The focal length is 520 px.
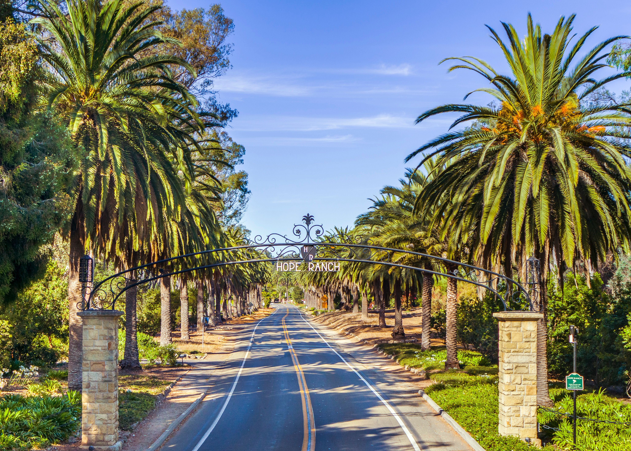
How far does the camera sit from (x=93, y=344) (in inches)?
529

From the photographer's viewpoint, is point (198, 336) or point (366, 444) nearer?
point (366, 444)

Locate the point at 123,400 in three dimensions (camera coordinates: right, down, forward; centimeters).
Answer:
(-649, 591, 1729)

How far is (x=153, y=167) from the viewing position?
711 inches

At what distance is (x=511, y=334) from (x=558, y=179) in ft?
17.2

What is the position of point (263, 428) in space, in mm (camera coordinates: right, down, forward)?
(-1545, 6073, 15377)

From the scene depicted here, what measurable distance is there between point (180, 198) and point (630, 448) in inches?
592

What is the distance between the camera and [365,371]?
27.3m

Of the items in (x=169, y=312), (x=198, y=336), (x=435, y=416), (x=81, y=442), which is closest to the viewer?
(x=81, y=442)

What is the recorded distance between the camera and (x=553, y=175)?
53.9ft

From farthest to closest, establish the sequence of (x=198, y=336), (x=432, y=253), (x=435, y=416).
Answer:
(x=198, y=336)
(x=432, y=253)
(x=435, y=416)

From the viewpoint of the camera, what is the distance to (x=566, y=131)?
53.5 feet

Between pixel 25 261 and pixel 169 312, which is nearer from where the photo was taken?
pixel 25 261

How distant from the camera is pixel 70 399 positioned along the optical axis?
605 inches

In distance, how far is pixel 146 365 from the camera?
90.4 feet

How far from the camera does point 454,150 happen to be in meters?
18.1

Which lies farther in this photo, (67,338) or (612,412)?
(67,338)

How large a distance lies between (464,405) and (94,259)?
13820 millimetres

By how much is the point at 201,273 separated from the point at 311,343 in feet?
49.1

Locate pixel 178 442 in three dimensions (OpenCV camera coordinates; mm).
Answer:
(-3741, 5920, 14008)

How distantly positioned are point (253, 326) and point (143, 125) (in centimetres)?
5288

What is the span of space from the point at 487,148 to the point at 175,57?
429 inches

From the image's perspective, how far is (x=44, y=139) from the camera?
11893 mm
